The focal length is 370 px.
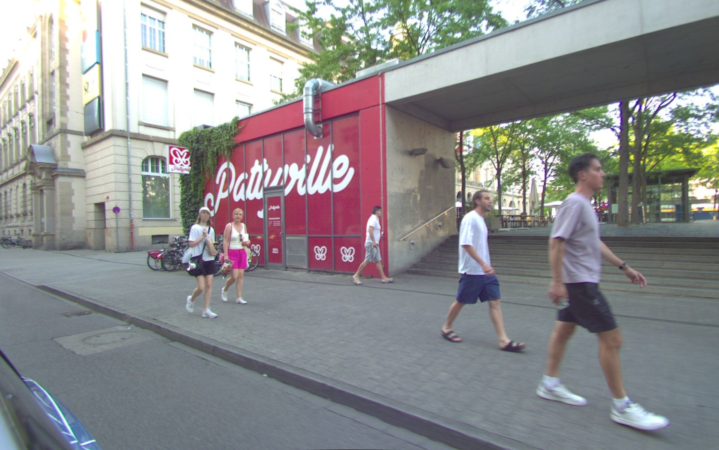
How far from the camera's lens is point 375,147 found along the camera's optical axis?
929cm

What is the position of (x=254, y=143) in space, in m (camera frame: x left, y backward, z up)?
(3.33, -12.55, 2.60)

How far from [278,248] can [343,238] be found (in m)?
2.75

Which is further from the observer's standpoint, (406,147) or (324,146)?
(324,146)

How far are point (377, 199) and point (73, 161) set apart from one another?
26.3 m

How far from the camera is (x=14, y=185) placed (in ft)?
125

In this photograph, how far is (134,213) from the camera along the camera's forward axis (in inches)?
927

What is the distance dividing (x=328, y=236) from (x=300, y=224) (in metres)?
1.24

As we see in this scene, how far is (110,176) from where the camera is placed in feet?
75.7

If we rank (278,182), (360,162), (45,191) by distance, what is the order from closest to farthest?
(360,162) → (278,182) → (45,191)

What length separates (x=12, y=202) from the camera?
130ft

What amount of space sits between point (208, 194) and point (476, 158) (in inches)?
1002

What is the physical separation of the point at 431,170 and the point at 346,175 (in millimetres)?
2606

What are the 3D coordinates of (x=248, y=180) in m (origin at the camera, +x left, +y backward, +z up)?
(3.61, -12.78, 1.43)

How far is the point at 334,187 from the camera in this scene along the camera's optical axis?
10.3 m

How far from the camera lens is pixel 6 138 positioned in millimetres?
40656

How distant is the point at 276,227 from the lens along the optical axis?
11908 mm

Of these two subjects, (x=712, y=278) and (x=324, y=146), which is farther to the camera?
(x=324, y=146)

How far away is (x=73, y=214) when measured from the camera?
2569 centimetres

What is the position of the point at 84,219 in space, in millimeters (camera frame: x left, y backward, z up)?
(18877, -26167, 277)

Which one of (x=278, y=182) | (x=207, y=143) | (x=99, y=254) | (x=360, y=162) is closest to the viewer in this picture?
(x=360, y=162)

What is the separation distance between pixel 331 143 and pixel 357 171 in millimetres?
1197

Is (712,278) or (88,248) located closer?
(712,278)
